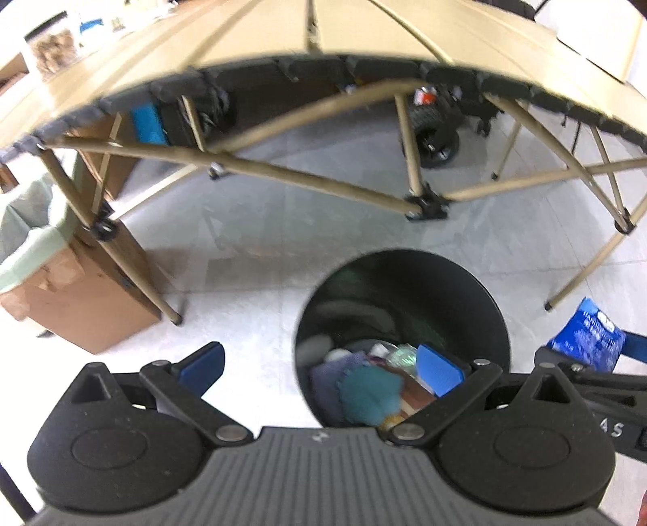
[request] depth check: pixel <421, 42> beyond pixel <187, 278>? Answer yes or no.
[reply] no
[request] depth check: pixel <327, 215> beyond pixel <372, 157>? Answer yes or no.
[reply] no
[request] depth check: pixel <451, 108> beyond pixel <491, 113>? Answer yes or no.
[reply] no
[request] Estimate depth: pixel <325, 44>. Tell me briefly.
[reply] Looks like 111 millimeters.
